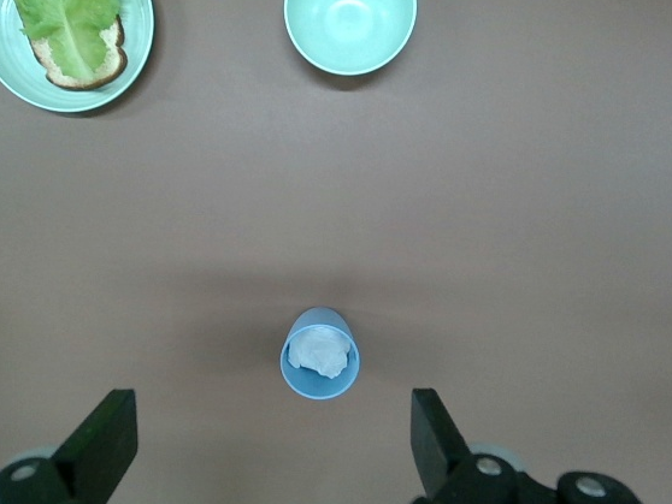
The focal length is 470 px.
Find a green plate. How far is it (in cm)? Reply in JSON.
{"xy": [5, 48], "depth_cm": 53.0}
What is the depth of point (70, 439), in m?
0.118
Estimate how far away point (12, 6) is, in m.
0.527
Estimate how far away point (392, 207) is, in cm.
55.0
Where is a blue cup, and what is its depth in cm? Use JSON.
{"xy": [305, 380], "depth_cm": 50.2}
